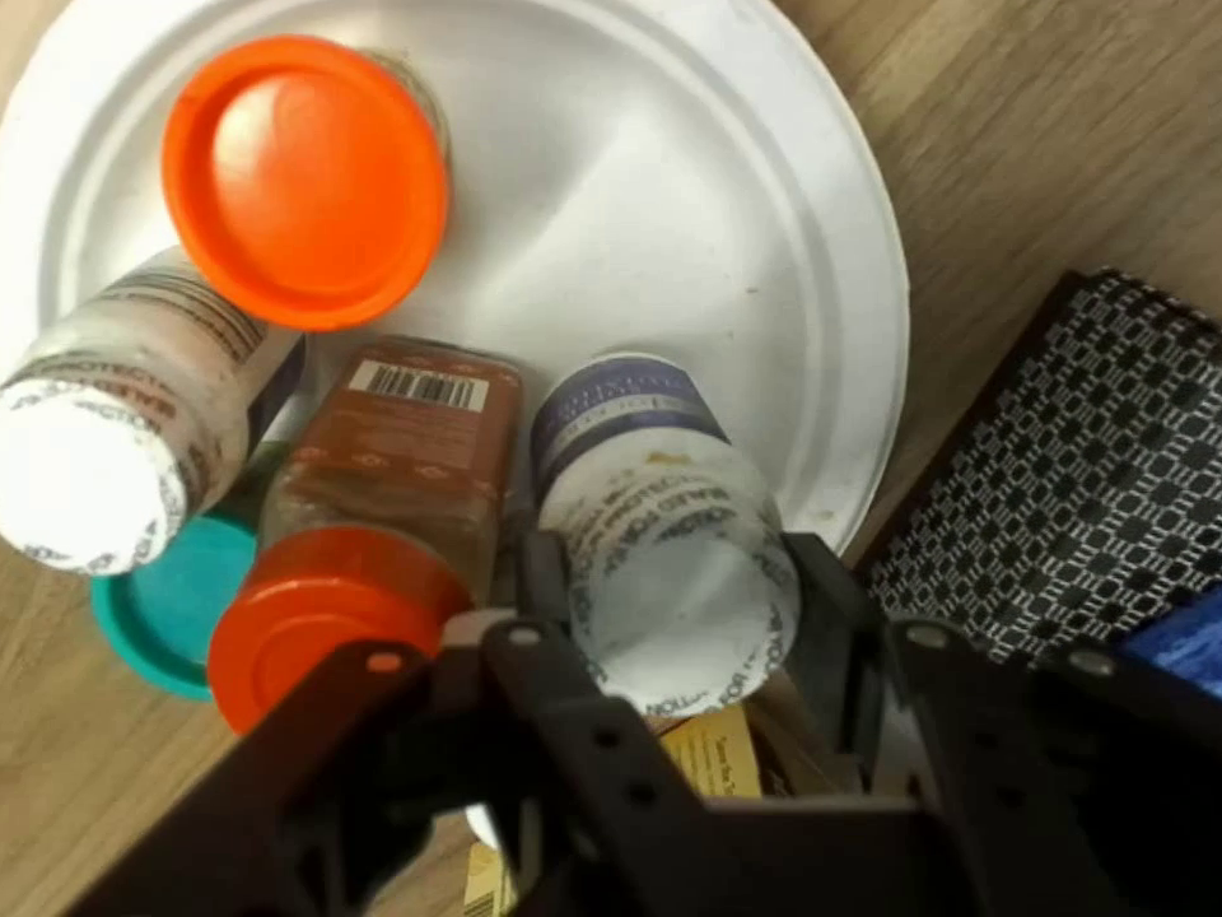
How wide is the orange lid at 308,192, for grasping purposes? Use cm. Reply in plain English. The physical width of the orange lid at 308,192 comes out to 5.1 centimeters.
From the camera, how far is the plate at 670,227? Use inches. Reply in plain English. The plate at 670,227 has a depth from the camera of 8.6 inches.
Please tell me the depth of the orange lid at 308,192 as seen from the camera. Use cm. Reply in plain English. The depth of the orange lid at 308,192 is 17.0 centimeters.
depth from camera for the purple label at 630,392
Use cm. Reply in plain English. The purple label at 630,392 is at a depth of 19.3 centimeters.
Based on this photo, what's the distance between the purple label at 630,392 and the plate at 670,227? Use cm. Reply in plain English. Measured in 3D, the distance from the purple label at 630,392 to the plate at 670,227 is 4.9 centimeters.
